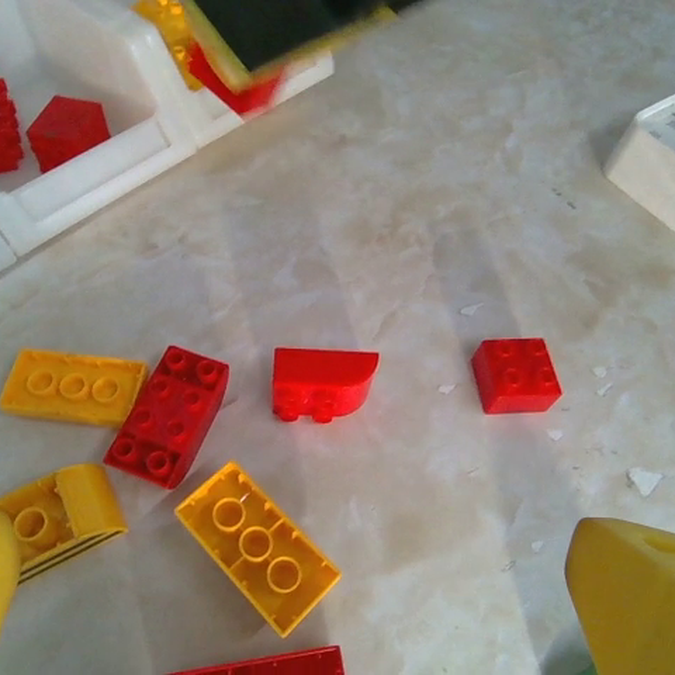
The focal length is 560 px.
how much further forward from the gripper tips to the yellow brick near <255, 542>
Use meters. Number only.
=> 0.093
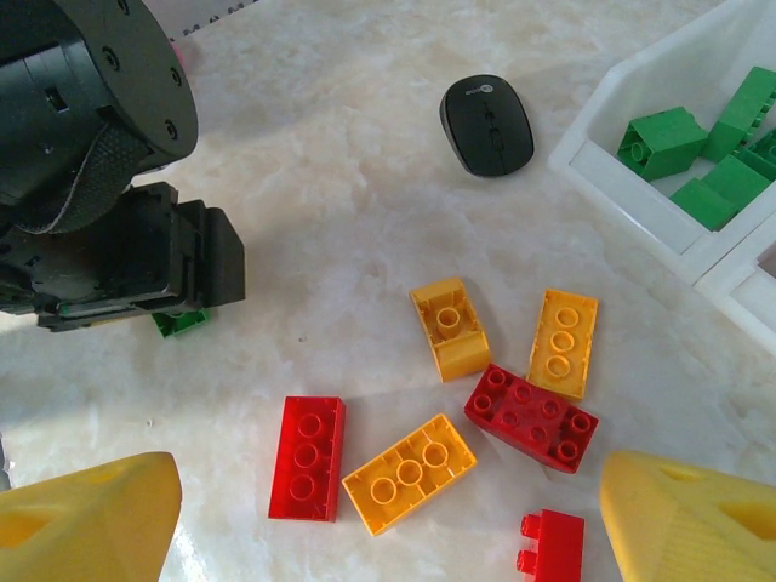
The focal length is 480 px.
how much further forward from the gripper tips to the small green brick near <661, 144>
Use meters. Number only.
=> 0.252
